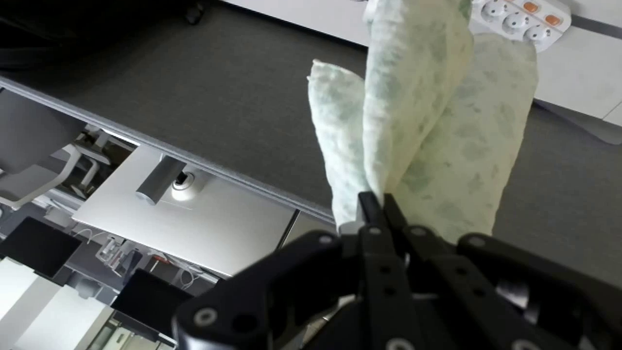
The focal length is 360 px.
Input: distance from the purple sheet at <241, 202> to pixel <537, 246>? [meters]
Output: not in frame
Input: Based on this photo, what's the distance between the cloth at <417, 101> and pixel <51, 131>? [meters]
Output: 2.94
